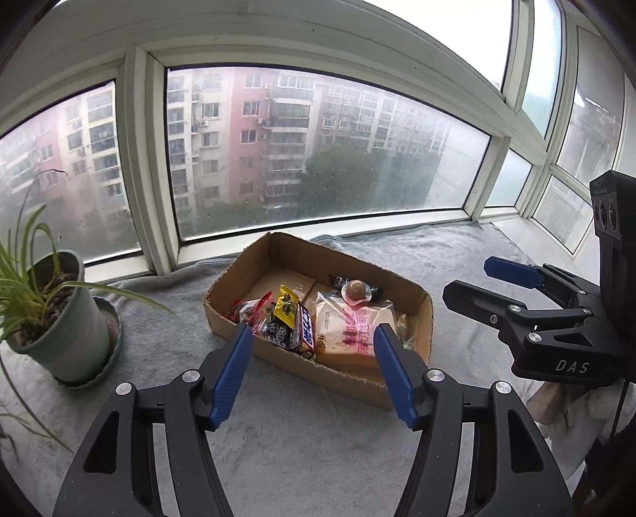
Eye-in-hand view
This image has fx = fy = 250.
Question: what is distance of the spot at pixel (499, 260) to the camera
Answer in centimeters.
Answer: 16.7 centimeters.

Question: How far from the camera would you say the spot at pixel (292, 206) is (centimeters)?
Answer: 43.3 centimeters.

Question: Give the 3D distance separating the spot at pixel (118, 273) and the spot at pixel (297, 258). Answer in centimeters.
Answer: 30.3 centimeters.

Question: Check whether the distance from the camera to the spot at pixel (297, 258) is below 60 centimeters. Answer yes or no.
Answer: Yes.

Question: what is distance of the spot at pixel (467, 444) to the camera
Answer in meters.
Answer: 0.199 meters.

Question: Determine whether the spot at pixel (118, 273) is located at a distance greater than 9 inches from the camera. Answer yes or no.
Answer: Yes.

